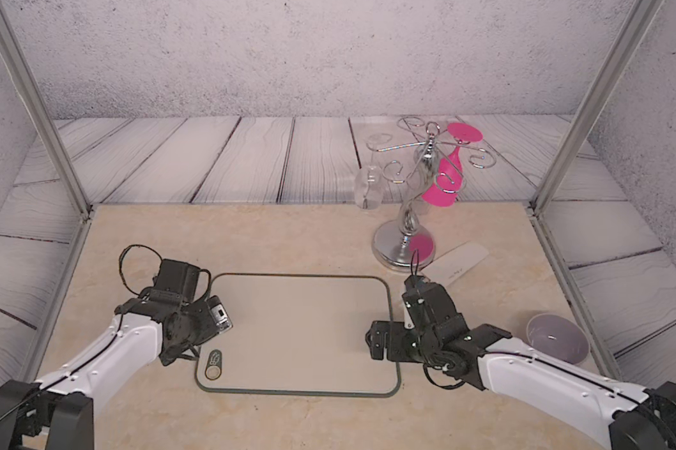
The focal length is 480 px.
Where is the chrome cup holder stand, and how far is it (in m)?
(404, 246), 1.131 m
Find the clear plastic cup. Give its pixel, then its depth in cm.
(368, 186), 108.7 cm
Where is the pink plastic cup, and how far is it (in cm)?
(450, 173), 102.6 cm
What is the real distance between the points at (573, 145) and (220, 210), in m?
0.85
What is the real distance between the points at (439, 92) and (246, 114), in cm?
41.9
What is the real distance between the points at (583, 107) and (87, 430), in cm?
112.7
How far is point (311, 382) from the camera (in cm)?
93.3
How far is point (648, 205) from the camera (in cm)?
90.9
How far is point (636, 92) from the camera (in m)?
0.93
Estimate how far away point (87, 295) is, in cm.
107.0
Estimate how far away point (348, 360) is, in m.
0.96
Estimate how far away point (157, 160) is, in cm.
117.0
